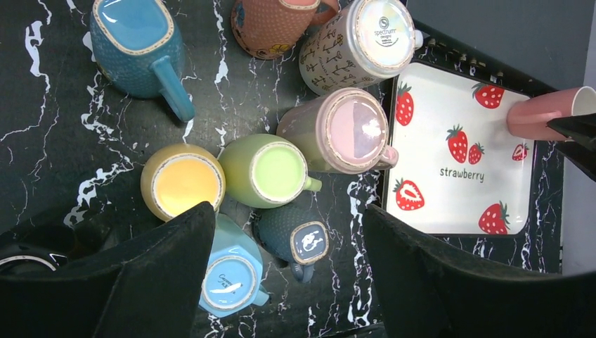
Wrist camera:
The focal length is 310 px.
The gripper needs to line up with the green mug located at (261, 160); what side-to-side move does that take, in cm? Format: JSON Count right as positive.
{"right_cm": -2.5}
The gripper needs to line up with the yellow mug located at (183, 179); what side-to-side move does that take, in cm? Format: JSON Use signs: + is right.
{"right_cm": -8.6}
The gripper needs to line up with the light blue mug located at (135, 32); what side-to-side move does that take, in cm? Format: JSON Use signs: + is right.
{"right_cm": -11.7}
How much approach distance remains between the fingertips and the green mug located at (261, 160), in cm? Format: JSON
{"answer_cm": 10.0}
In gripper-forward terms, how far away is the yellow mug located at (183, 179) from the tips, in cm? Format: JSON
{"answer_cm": 7.1}
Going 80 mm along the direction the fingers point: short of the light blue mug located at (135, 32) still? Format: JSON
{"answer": true}
